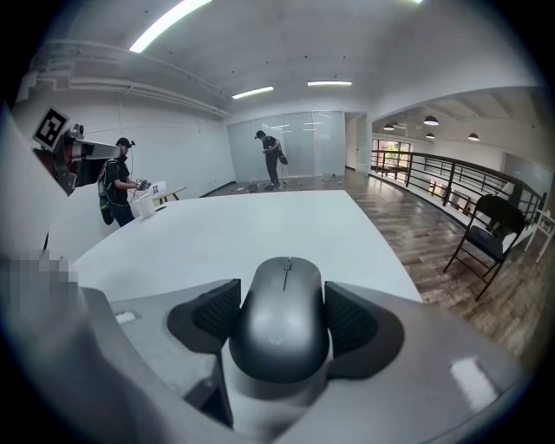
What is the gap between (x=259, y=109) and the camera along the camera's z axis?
11.508ft

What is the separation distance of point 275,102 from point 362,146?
333.0 centimetres

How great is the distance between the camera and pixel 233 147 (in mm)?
4222

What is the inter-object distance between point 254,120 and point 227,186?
7.965ft

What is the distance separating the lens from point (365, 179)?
3.491 meters

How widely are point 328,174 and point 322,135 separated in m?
1.324

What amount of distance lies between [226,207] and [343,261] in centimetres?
32.6

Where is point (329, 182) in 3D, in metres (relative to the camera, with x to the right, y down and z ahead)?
(1.295, -1.061, 3.471)

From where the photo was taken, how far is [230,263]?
0.558 feet

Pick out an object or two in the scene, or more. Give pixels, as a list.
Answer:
- mouse [279, 339]

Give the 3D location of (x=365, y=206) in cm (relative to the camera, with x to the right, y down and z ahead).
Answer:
(131.3, -22.1, 190.2)

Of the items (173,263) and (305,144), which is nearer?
(173,263)

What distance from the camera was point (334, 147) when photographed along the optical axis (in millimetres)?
3878

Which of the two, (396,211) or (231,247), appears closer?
(231,247)

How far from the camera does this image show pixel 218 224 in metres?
0.275

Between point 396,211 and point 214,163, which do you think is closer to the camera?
point 396,211

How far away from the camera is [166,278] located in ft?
0.465

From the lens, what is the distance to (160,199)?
110.3 cm
